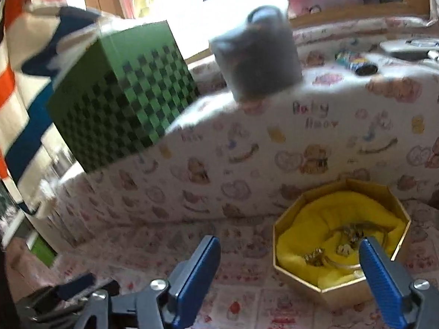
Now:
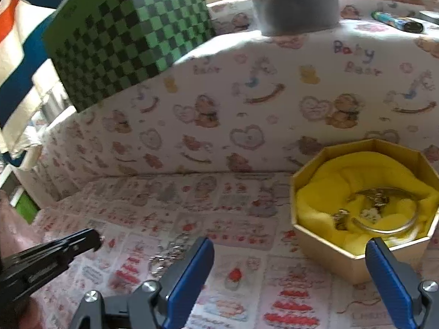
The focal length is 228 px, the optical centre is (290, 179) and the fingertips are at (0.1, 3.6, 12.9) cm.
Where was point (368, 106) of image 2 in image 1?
[334, 152]
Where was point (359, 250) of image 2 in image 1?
[327, 283]
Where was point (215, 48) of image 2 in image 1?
[196, 118]
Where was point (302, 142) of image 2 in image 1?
[284, 190]
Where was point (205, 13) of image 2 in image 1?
[186, 77]
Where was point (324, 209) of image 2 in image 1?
[301, 250]
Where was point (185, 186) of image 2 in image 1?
[190, 233]
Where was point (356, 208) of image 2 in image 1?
[332, 244]
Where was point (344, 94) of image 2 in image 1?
[311, 145]
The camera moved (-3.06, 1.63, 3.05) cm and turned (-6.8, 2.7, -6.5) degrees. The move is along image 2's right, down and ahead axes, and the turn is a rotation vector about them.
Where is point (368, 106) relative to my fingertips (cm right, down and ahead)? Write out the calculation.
In image 1: (334, 152)
Lens distortion: too large to triangulate
Depth by eye ≈ 17.8 cm
Right of the camera ≈ 6.6 cm
Down from the camera ≈ -6.2 cm
From the fingertips = (right, down, depth) - fingertips = (6.6, -6.2, 17.8) - (0.1, 3.6, 12.9) = (6.5, -9.8, 4.9) cm
Would the fingertips close on that exact spot? no
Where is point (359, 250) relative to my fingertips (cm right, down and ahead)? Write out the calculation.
In image 1: (327, 283)
Lens distortion: large, but it mostly cancels out here
Without the rotation = (327, 283) rotated by (6.8, -2.7, 6.5) degrees = (305, 254)
Disparity in x = 305 - 359 = -54 px
Pixels from centre = 305 - 290 = 15 px
Depth = (focal length × move right - pixels from centre × move ahead) / disparity = (228 × (-3.06) - 15 × 3.05) / (-54) = (-697.68 - 45.75) / (-54) = -743.43 / (-54) = 13.8 cm
Right of the camera ≈ 4.5 cm
Down from the camera ≈ 4.6 cm
From the fingertips = (right, down, depth) - fingertips = (4.5, 4.6, 13.8) - (0.1, 3.6, 12.9) = (4.4, 1.0, 0.9) cm
Would the fingertips close on that exact spot? maybe
